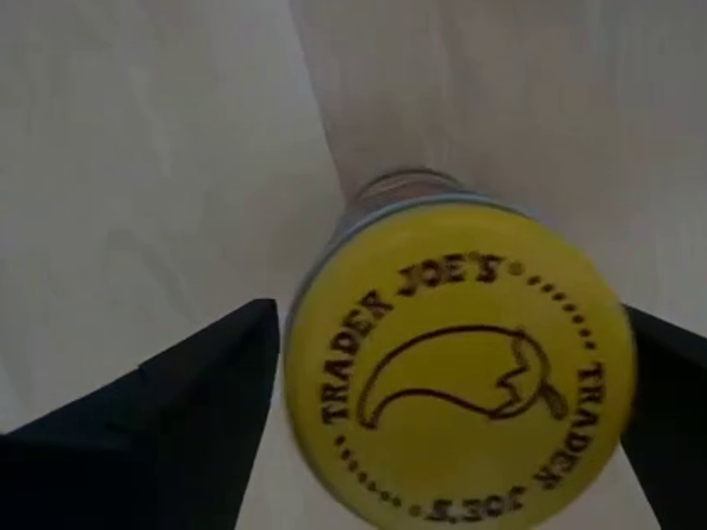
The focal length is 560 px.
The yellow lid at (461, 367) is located 3.1 centimeters from the end effector's fingertips.
